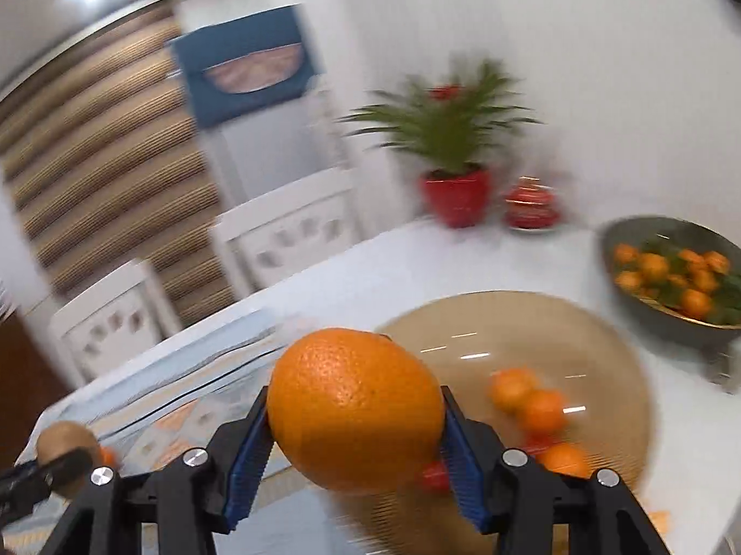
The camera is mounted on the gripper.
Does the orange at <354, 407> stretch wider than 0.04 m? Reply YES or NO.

YES

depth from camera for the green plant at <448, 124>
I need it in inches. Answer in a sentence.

The camera is separated from the green plant at <448, 124> by 20.8 in.

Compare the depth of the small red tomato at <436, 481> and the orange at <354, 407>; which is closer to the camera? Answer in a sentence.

Of the small red tomato at <436, 481> and the orange at <354, 407>, nearest the camera position is the orange.

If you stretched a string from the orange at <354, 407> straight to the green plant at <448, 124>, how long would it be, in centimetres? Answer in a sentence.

As the crow flies, the orange at <354, 407> to the green plant at <448, 124> is 59.4 cm.

